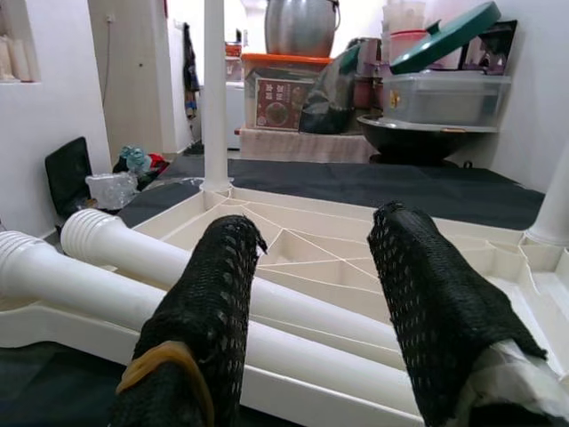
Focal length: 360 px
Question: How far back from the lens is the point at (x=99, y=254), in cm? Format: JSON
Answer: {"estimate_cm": 30.9}

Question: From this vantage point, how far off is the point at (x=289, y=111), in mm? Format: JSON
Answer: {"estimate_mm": 1339}

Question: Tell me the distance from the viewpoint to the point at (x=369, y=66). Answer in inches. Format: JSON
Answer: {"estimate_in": 51.2}

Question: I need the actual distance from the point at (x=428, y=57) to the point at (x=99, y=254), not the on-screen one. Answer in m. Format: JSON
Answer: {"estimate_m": 0.929}

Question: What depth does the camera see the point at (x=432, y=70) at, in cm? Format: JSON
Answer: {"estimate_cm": 95.3}

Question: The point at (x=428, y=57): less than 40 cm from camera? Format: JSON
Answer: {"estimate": false}

